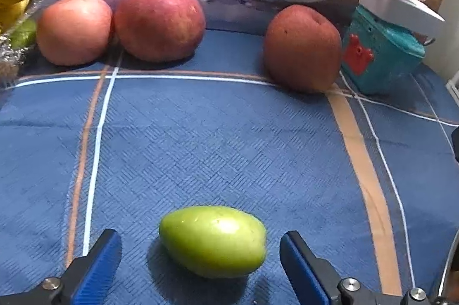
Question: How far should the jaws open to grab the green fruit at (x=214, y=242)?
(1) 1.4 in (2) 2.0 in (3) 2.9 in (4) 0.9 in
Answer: (2)

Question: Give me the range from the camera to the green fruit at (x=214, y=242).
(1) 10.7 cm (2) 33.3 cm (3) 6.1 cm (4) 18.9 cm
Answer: (1)

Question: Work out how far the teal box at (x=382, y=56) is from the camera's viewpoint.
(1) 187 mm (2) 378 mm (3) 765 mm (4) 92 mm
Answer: (1)

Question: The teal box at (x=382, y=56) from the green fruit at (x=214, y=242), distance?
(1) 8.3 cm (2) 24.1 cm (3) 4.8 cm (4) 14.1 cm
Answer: (2)

